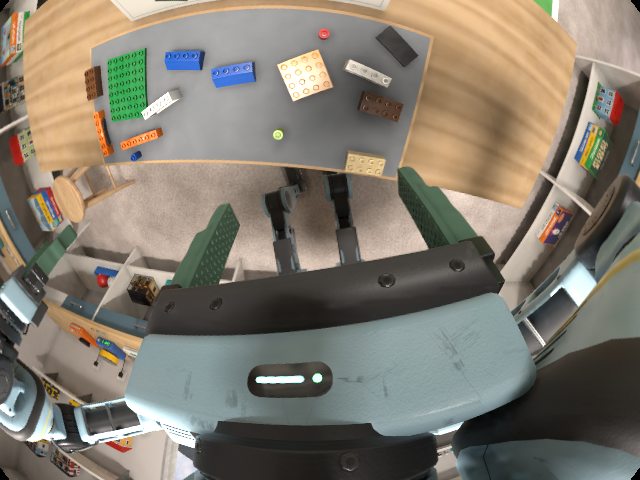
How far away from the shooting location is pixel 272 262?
164.0cm

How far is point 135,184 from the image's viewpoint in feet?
3.891

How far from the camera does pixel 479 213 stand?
139.4 cm

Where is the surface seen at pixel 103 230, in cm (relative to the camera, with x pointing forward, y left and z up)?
(140.3, 182.5, 8.0)

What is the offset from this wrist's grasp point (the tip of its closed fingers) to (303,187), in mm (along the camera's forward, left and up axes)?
(1080, 83, 250)

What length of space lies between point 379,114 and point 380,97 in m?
0.027

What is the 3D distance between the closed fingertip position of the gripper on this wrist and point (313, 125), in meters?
0.246

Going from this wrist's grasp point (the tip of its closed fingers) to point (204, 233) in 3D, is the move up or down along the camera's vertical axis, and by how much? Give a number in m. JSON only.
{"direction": "down", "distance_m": 0.024}

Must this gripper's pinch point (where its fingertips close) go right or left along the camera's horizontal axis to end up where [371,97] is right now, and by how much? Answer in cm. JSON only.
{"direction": "right", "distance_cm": 7.9}

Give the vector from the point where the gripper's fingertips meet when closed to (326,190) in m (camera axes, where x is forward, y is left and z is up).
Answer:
(0.577, -0.025, 0.127)

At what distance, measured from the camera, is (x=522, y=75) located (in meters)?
0.253

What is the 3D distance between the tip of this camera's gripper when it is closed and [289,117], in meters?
0.249

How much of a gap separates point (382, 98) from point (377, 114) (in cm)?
2.7

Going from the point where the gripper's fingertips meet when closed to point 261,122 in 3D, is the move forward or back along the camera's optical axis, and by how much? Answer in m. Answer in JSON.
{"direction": "forward", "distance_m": 0.186}

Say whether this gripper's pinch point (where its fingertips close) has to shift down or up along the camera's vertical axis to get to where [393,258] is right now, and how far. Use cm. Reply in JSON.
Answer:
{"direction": "down", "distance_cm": 3.3}

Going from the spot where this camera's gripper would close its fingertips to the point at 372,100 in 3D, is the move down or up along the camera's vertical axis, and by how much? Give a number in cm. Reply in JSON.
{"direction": "up", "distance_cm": 17.7}

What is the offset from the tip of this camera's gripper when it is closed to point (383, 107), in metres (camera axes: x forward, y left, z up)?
(0.157, -0.099, 0.170)

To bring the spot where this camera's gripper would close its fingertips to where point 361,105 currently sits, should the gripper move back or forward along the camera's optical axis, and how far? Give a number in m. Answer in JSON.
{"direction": "forward", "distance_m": 0.156}

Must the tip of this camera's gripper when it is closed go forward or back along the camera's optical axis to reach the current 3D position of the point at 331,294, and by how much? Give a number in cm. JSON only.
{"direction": "back", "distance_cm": 9.0}

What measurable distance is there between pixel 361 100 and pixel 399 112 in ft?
0.201
